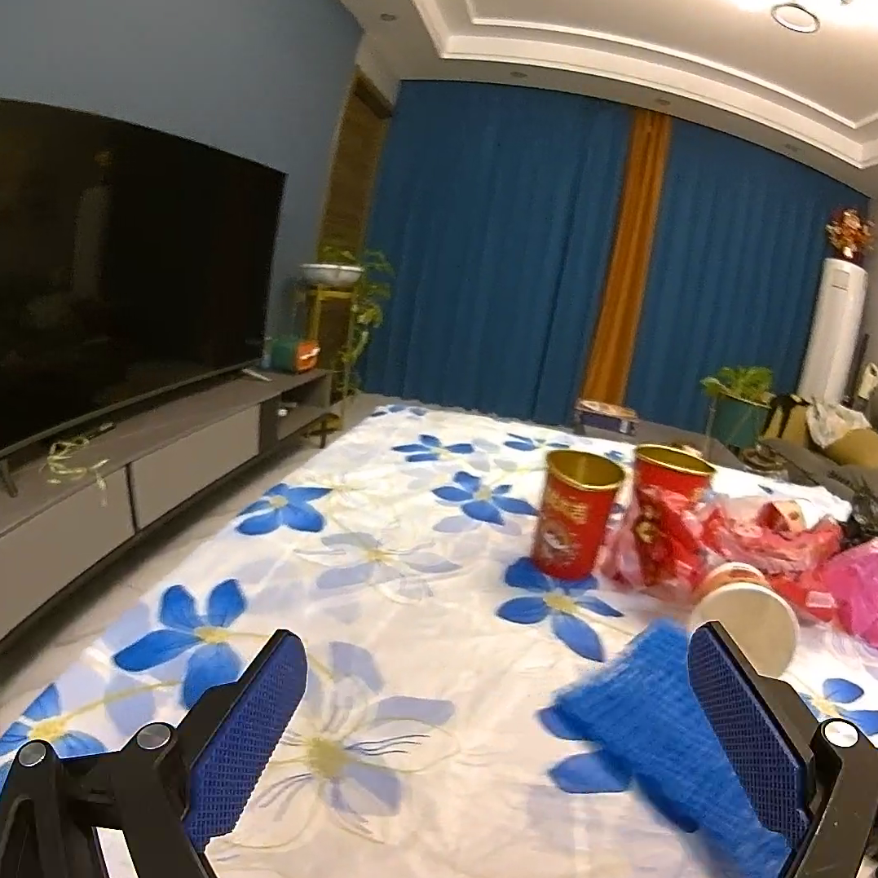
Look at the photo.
To make 'the potted plant at pixel column 737, row 393 is ___ the camera than the red paper cup at pixel column 560, row 540' false, which would you put in the blank, farther from or closer to?
Answer:
closer to
On a mirror-reversed display of this view, which side of the potted plant at pixel column 737, row 393 would the TV at pixel column 112, row 253 show up on, left or right?
Answer:
right
Passing an item from the spot of the TV at pixel column 112, row 253 to the spot of the potted plant at pixel column 737, row 393, which image direction does it move: left or right?
Answer:
right
Scanning the photo bottom row first and moving up, which gets encountered earlier, the potted plant at pixel column 737, row 393 or the TV at pixel column 112, row 253?
Answer:
the potted plant
Towing the red paper cup at pixel column 560, row 540 and the TV at pixel column 112, row 253 away from the lens together, is the red paper cup at pixel column 560, row 540 the trailing one?
Answer:
yes
